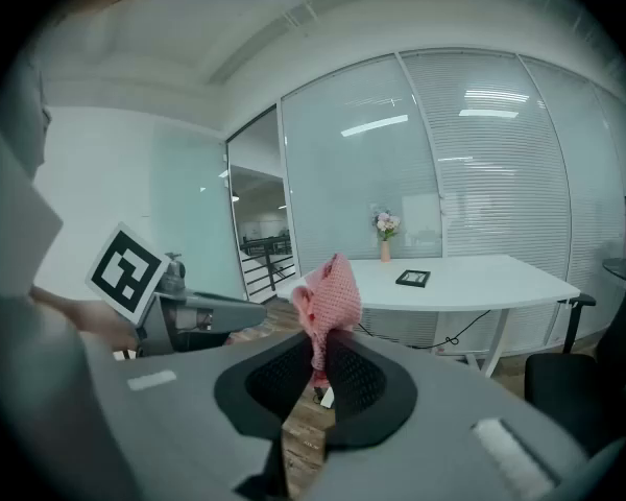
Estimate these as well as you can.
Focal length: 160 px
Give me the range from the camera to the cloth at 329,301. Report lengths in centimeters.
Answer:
About 10.0 centimeters.
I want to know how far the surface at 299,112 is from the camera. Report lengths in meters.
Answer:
About 1.094 meters.
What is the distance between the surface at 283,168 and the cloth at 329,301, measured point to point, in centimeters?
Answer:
About 140.3 centimeters.
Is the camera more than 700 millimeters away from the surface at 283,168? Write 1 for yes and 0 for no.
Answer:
1
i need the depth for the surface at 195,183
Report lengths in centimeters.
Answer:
About 142.6 centimeters.
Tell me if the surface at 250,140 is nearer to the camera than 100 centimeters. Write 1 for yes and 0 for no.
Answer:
0
